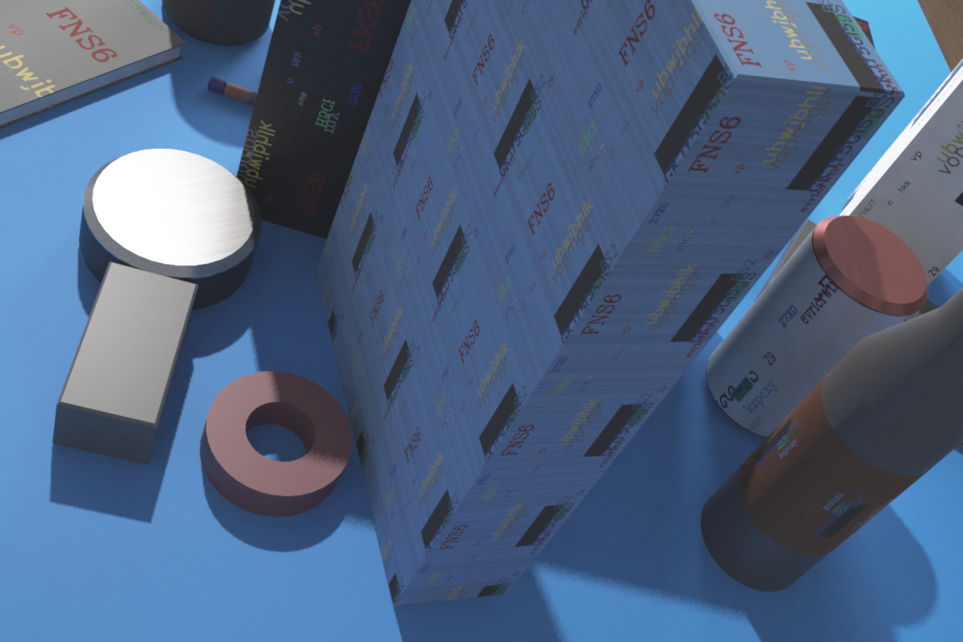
Prompt: Of the two, pixel [433, 244] and the can at [171, 221], which one is farther back? Answer in a sentence.
Response: Of pixel [433, 244] and the can at [171, 221], the more distant from the viewpoint is the can at [171, 221].

Prompt: Which is more close to camera, pixel [649, 216] or pixel [837, 492]? Answer in a sentence.
Response: Looking at pixel [649, 216] and pixel [837, 492], what sits nearer the lens is pixel [649, 216].

Prompt: Taking depth into account, what's the distance between the box at [564, 245] and pixel [303, 380] in millimeters? Roughly is fine. Answer in a sentence.
Response: The actual distance between the box at [564, 245] and pixel [303, 380] is close to 216mm.

Prompt: is the box at [564, 245] behind pixel [303, 380] depth-wise
Response: nope

Prompt: What's the distance to pixel [767, 280] from the camera position in millimeters? Roughly is fine. Tell me briefly.
Response: Looking through the camera, pixel [767, 280] is about 724mm away.

